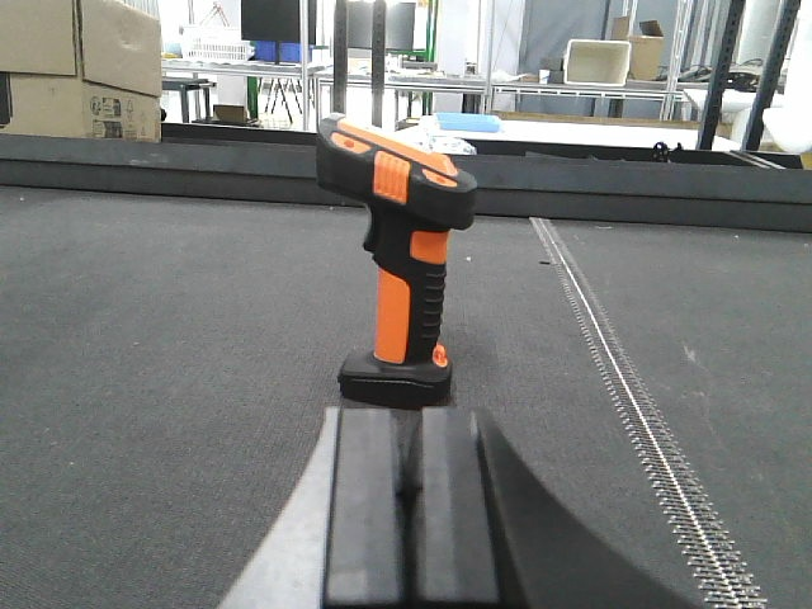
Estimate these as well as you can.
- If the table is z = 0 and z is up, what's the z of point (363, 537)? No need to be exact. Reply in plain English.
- Point (363, 537) is 17 centimeters above the table.
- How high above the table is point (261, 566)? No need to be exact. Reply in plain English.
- Measured up from the table, point (261, 566) is at 16 centimeters.
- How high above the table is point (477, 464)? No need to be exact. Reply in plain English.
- Relative to the table, the height of point (477, 464) is 17 centimeters.
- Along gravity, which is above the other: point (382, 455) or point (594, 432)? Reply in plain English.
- The one that's higher is point (382, 455).
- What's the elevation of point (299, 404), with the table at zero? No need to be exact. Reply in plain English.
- Relative to the table, the height of point (299, 404) is 0 centimeters.
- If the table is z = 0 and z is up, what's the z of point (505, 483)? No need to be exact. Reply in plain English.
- Point (505, 483) is 17 centimeters above the table.
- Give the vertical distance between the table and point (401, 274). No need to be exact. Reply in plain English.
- Relative to the table, the height of point (401, 274) is 9 centimeters.
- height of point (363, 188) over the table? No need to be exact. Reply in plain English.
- Measured up from the table, point (363, 188) is at 15 centimeters.
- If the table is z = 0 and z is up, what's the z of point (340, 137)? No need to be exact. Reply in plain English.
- Point (340, 137) is 17 centimeters above the table.
